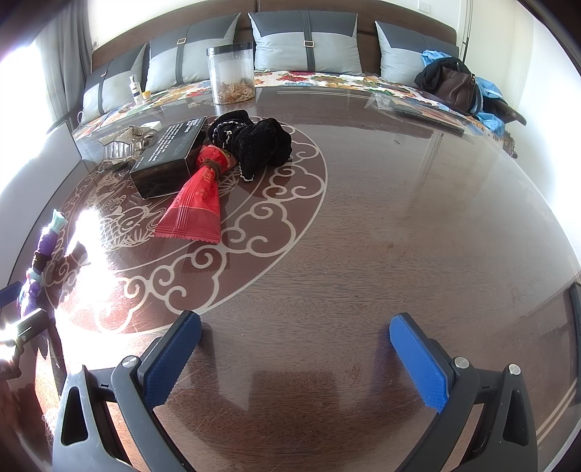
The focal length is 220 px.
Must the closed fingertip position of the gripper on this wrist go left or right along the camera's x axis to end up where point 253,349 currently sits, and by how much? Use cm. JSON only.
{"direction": "left", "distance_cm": 2.2}

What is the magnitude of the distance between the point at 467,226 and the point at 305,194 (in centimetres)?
15.1

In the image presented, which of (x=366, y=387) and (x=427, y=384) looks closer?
(x=427, y=384)

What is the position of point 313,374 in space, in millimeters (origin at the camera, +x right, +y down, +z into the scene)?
(10, 62, 97)

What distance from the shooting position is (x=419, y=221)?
0.158 m

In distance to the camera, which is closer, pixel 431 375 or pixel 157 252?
pixel 431 375

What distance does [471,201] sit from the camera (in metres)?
0.178

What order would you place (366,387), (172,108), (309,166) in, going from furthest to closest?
(172,108) → (309,166) → (366,387)

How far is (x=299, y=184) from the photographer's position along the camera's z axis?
180 millimetres

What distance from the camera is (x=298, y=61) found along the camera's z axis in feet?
2.639

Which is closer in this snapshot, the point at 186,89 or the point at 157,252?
the point at 157,252

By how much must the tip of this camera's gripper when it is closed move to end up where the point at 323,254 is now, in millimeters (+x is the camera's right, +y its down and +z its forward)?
(17, -33, 10)

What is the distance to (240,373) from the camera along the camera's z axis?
0.097 m

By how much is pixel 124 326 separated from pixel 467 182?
13.96 inches

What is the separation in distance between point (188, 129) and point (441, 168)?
286 millimetres

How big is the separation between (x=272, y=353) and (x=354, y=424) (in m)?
0.057

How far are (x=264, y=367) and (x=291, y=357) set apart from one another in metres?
0.014

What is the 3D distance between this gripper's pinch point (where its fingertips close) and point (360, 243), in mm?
61

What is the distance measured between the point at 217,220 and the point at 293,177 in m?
0.084

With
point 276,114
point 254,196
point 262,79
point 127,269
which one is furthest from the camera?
point 262,79

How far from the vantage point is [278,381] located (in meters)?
0.095

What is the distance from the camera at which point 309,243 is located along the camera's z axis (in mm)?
144

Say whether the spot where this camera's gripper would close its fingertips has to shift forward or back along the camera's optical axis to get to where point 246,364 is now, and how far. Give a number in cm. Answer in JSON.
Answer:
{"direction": "back", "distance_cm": 2.9}

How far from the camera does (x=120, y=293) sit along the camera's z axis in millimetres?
119

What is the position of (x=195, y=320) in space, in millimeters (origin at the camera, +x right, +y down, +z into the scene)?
(-51, 37, 103)

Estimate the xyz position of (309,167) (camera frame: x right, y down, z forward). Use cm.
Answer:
(1.5, -7.5, 19.5)

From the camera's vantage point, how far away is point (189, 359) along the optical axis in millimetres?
99
